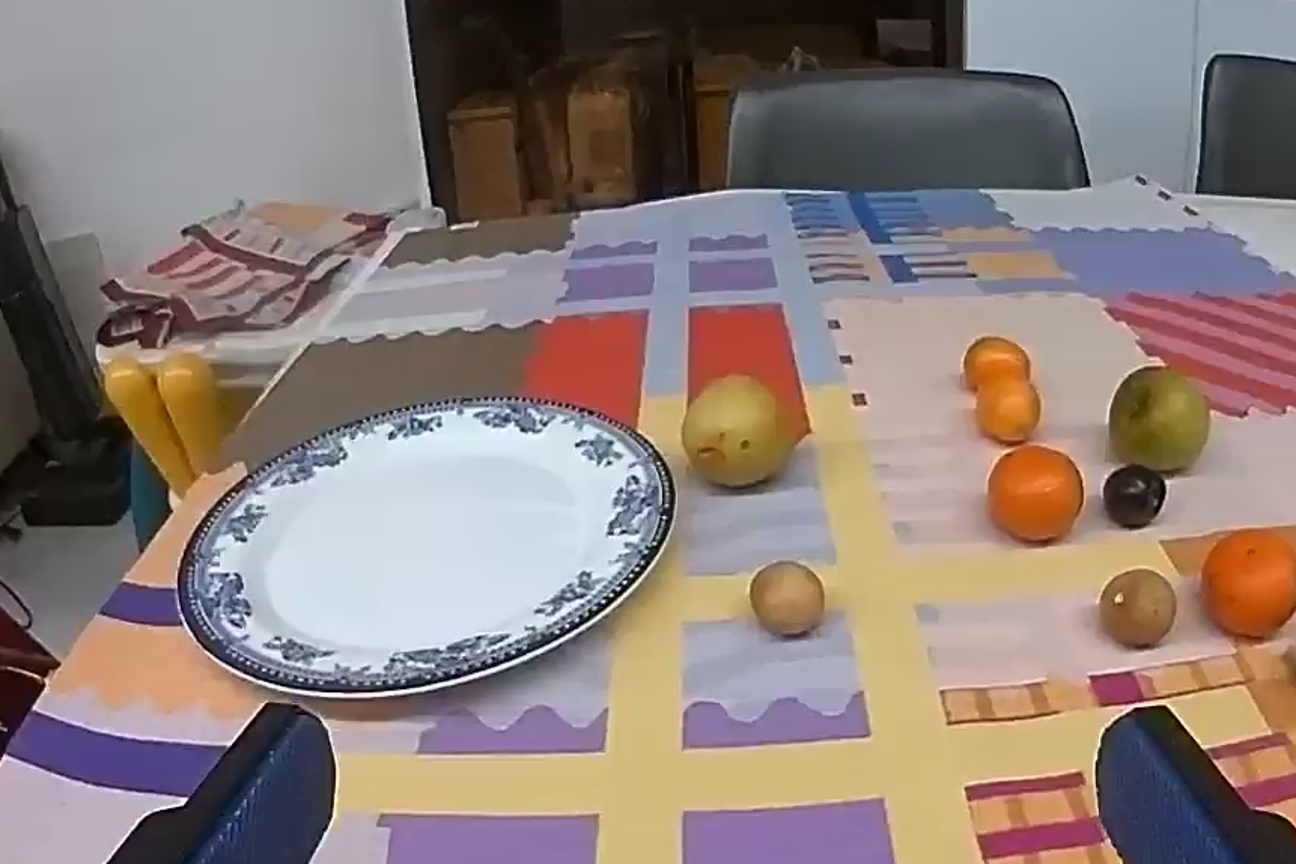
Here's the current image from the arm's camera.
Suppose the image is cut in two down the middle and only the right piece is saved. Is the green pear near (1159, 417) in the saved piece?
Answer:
yes
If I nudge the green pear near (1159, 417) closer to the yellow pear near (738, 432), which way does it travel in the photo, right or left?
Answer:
left
